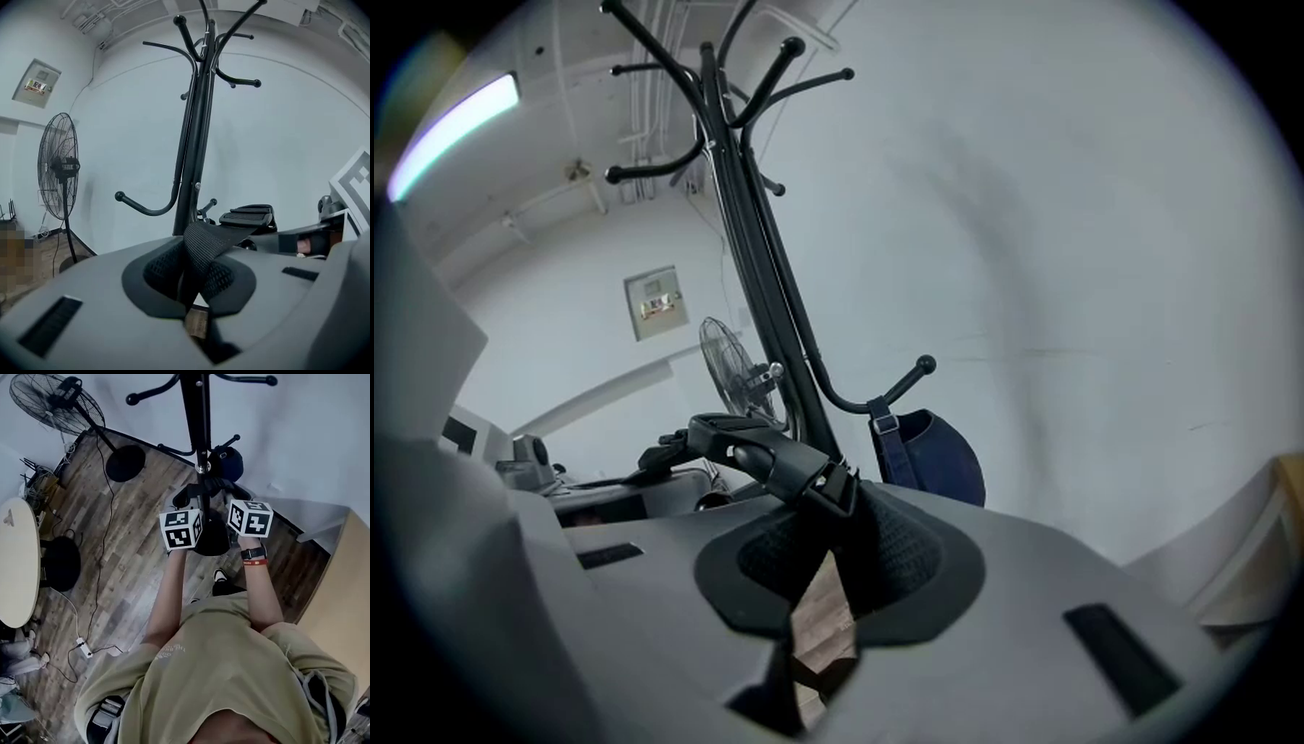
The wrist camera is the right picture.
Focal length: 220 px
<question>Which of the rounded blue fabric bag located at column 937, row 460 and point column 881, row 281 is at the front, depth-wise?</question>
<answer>rounded blue fabric bag located at column 937, row 460</answer>
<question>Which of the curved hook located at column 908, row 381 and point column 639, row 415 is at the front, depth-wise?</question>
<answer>curved hook located at column 908, row 381</answer>
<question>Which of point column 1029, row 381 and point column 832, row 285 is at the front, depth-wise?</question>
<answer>point column 1029, row 381</answer>
